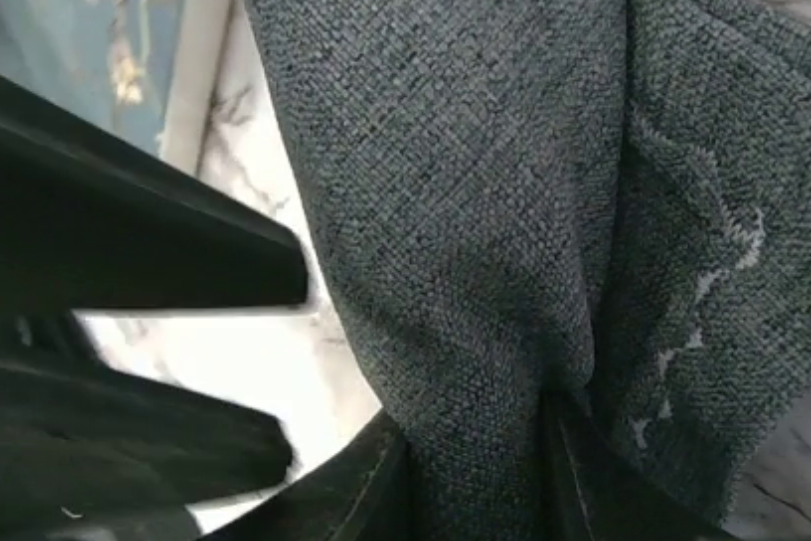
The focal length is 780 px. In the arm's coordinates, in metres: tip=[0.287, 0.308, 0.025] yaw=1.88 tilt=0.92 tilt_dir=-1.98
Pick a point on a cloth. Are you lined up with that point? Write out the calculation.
Cloth: pixel (587, 172)
Going straight down, the gripper lands at: (535, 383)
Offset right in the image ~ 0.024 m
Offset up in the image ~ 0.047 m
Image right, in the arm's axes = (cos(yaw), sin(yaw)) = (cos(1.88), sin(1.88)) = (-0.304, 0.953)
Image up, in the arm's axes = (-sin(yaw), cos(yaw)) = (-0.953, -0.304)
Move = offset right * image right + offset up * image up = 0.024 * (-0.304, 0.953) + 0.047 * (-0.953, -0.304) = (-0.052, 0.009) m
Goal = tip + move = (0.287, 0.308) + (-0.052, 0.009) = (0.235, 0.317) m
Distance to move = sqrt((-0.052)**2 + 0.009**2) = 0.053 m
Lined up (within 0.02 m)? 0.053 >= 0.02, so no
